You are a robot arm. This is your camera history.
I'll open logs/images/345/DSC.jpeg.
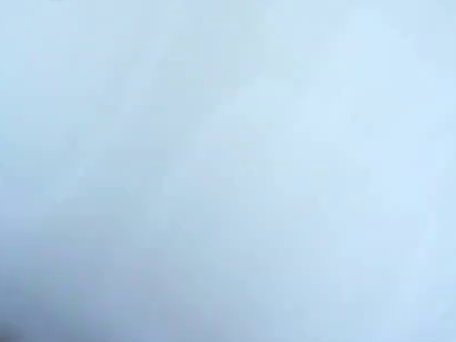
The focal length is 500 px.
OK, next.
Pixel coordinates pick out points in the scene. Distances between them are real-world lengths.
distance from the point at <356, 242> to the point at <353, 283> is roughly 2cm
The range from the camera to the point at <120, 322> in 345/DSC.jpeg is 24cm.
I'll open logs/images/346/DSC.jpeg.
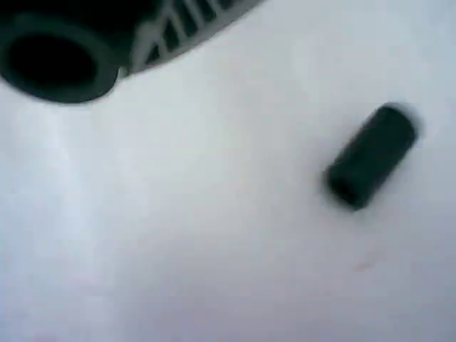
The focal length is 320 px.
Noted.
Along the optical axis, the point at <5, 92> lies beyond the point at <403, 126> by 4cm.
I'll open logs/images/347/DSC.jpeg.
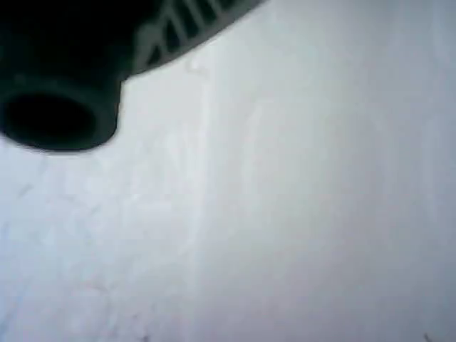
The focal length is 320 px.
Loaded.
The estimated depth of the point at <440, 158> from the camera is 25cm.
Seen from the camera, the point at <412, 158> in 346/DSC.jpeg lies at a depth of 21cm.
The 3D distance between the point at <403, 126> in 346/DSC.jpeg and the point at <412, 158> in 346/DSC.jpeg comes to 3cm.
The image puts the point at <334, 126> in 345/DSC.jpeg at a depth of 24cm.
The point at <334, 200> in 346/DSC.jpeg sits 22cm from the camera.
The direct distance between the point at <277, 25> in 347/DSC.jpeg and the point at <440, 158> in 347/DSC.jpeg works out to 16cm.
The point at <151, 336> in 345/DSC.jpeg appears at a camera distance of 24cm.
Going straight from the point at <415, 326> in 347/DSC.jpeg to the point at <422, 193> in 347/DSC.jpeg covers 11cm.
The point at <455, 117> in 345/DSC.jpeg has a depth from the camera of 24cm.
